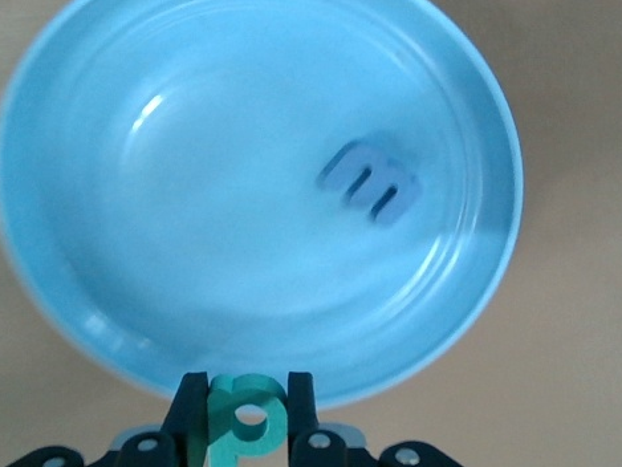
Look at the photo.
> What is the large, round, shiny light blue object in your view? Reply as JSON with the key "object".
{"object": "plate"}
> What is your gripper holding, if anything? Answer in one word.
Letter
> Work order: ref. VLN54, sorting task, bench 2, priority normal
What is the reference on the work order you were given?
VLN54
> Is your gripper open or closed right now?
Partly closed
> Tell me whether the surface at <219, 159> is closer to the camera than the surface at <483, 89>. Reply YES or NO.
NO.
